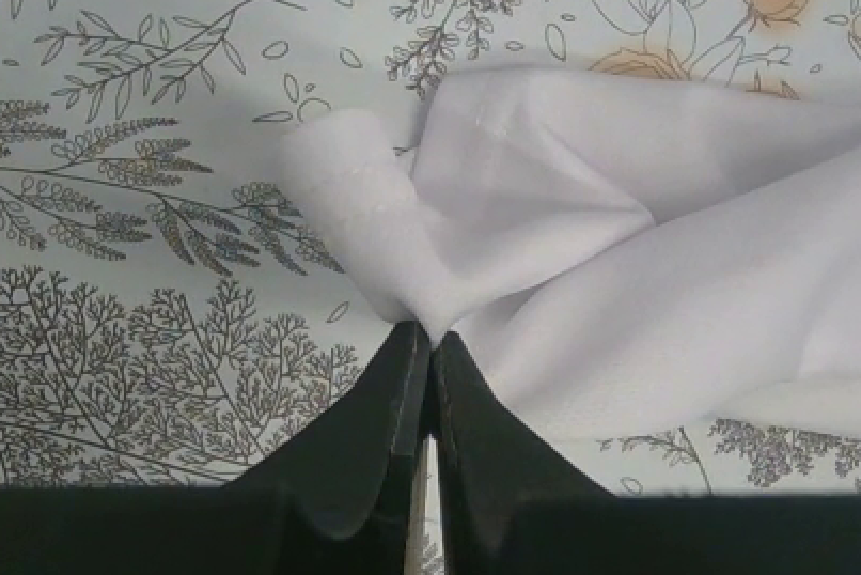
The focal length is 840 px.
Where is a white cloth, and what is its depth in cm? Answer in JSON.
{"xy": [648, 253], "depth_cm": 21.1}
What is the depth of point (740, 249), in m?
0.215
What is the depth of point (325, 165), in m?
0.181
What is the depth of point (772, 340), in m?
0.220
